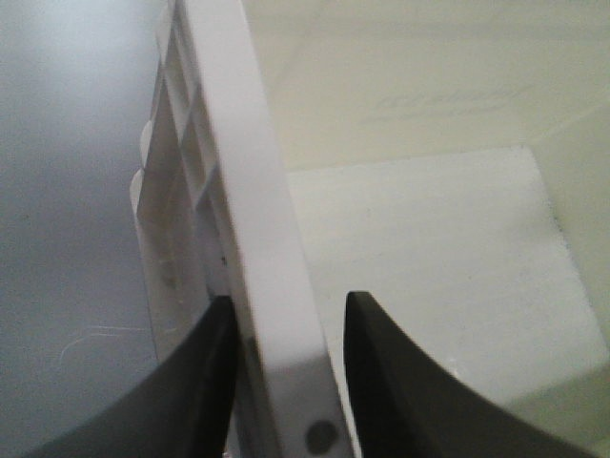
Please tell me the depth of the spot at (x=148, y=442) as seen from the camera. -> 2.4 in
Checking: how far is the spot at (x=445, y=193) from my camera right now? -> 15.8 in
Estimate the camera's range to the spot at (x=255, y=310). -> 3.8 in
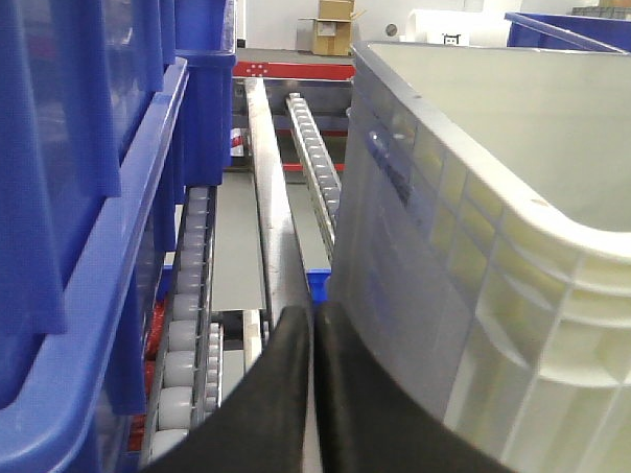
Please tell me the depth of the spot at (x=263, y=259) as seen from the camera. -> 19.2 in
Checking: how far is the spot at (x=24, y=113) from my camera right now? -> 5.3 in
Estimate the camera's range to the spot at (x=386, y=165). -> 12.2 in
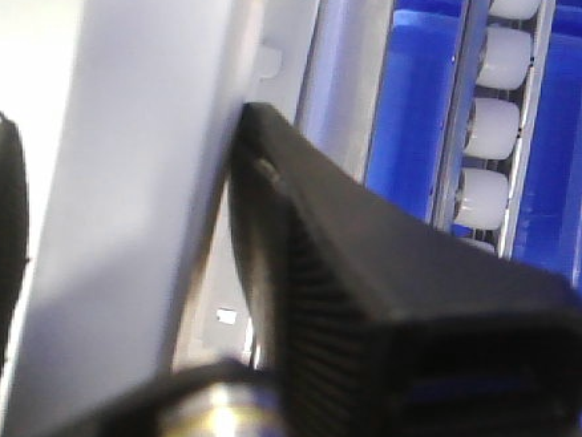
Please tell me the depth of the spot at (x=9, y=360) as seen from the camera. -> 3.5 in
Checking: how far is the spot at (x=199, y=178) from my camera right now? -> 3.7 in
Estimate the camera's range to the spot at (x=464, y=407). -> 2.6 in
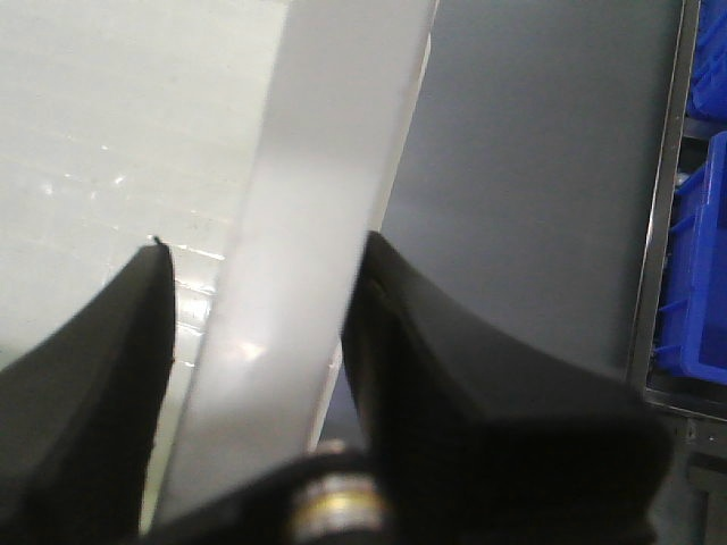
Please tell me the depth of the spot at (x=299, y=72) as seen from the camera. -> 3.4 in
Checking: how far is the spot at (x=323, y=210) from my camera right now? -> 3.5 in
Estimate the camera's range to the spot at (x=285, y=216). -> 3.5 in
